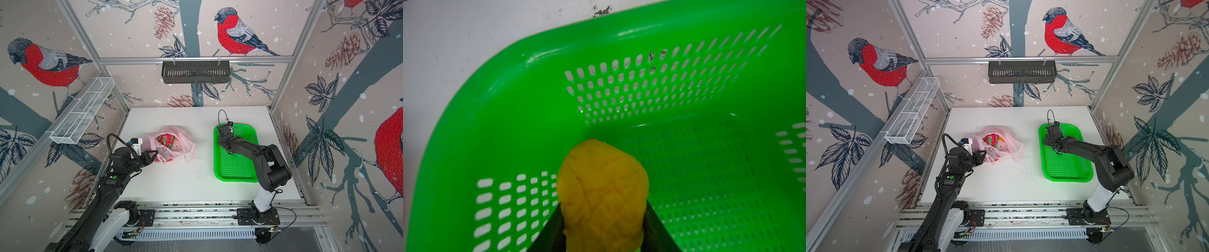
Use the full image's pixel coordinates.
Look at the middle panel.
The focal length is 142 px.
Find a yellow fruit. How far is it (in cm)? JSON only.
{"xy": [603, 181], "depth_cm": 7.5}
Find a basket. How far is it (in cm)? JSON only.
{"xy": [512, 108], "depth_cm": 8.4}
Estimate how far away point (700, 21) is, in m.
0.072
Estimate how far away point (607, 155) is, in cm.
8.2
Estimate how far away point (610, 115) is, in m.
0.132
